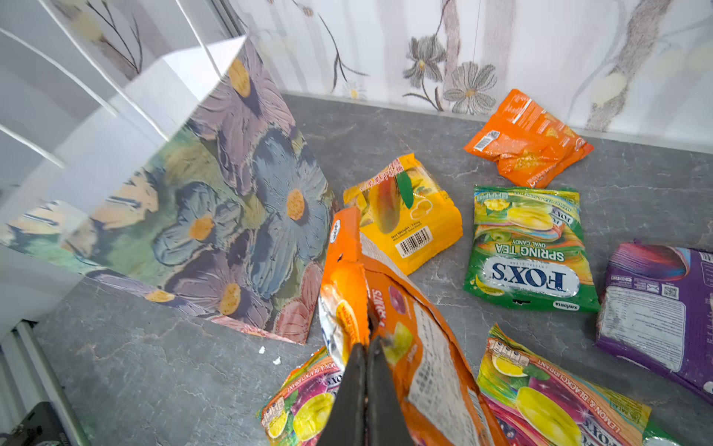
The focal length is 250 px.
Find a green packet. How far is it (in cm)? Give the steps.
Location: (528, 265)
Edges: (531, 309), (539, 189)
Span in pixels = √((539 − 531)² + (309 − 189)²) = 120 px
Real span ≈ 15.4 cm
Depth = focal length × real span / span in pixels = 250 × 15.4 / 120 = 32.1 cm
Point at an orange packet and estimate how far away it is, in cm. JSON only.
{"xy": [526, 140], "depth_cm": 38.5}
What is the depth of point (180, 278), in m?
0.18
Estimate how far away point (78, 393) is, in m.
0.39
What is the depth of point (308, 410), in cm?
27.2
